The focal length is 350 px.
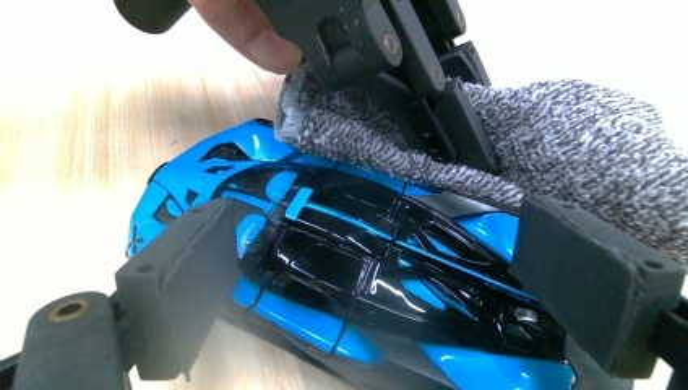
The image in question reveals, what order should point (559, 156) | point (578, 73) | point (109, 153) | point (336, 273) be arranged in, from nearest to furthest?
point (336, 273) < point (559, 156) < point (109, 153) < point (578, 73)

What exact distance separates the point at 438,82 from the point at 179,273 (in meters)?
0.08

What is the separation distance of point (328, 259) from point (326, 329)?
0.63 inches

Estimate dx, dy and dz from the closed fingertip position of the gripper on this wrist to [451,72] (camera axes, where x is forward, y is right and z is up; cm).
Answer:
(0.9, 2.9, 4.9)

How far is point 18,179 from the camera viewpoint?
149 millimetres

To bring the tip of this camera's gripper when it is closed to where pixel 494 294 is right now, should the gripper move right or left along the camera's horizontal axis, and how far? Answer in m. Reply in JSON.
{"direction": "right", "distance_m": 0.026}

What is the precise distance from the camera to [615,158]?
10.0cm

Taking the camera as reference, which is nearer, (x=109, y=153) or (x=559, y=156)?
(x=559, y=156)

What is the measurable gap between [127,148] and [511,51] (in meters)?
0.21

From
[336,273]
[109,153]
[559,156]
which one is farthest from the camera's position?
[109,153]

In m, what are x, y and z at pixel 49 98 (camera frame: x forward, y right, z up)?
(0.178, -0.150, 0.049)

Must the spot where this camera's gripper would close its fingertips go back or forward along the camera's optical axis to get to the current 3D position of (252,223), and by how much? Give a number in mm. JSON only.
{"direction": "back", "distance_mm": 18}

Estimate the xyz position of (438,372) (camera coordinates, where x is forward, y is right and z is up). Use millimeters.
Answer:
(74, 20, -38)

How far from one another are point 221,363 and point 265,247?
0.155 feet

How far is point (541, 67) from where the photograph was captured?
7.75 inches

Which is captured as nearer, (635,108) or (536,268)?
(536,268)

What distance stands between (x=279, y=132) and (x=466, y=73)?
0.217 ft

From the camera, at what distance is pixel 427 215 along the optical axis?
9.4cm

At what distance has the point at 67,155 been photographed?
0.16 metres

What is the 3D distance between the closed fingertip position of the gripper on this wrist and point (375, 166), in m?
0.02

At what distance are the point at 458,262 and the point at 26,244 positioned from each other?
154 millimetres

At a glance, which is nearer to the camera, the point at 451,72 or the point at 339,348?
the point at 339,348

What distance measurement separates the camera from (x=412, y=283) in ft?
0.27

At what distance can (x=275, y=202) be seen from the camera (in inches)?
3.87

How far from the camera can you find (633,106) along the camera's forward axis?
0.10 m

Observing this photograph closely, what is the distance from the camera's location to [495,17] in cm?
22.6

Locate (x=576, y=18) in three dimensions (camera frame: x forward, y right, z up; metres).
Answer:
(0.226, 0.151, 0.114)
